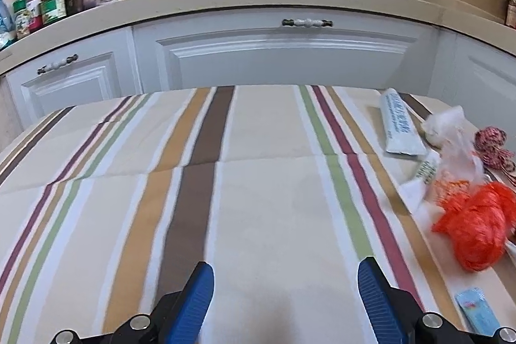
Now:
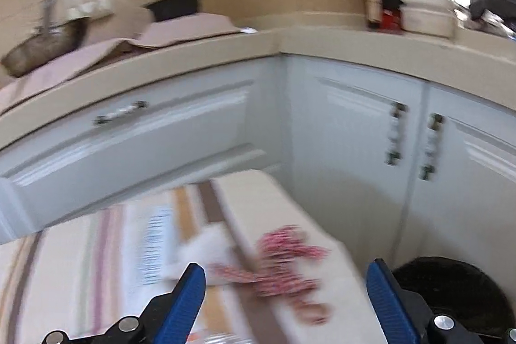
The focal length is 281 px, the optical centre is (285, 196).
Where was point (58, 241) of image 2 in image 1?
[261, 93]
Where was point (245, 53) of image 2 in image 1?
[415, 15]
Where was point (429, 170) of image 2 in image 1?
out of view
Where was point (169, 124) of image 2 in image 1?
[341, 48]
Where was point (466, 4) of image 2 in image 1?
out of view
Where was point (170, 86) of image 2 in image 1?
[352, 18]
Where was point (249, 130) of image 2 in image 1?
[400, 80]
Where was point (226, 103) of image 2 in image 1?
[390, 50]
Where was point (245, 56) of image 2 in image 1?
[415, 17]
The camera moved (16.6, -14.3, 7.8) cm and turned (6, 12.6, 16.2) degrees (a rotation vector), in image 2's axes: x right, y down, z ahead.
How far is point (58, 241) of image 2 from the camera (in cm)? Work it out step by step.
Same point in image 1: (261, 93)
Lens distortion: too large to triangulate
Depth ≈ 29.4 cm
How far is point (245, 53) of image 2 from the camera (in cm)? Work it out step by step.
Same point in image 1: (415, 15)
Lens distortion: too large to triangulate
Depth ≈ 58.8 cm
